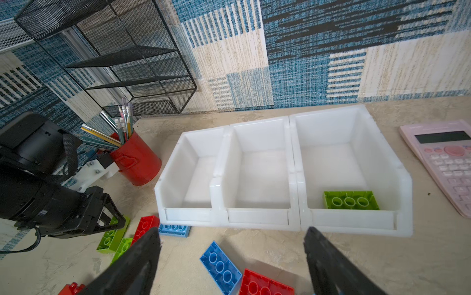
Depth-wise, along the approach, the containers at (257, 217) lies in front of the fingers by 11.3 cm.
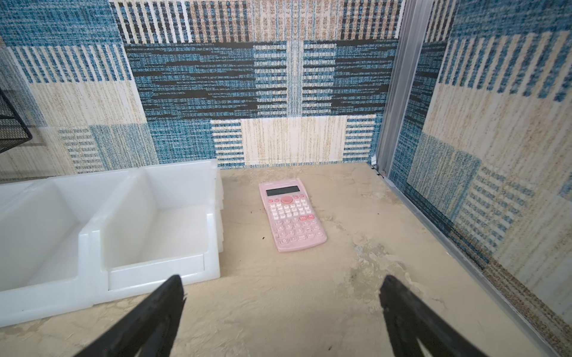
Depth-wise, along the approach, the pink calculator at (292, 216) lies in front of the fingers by 19.3 cm.
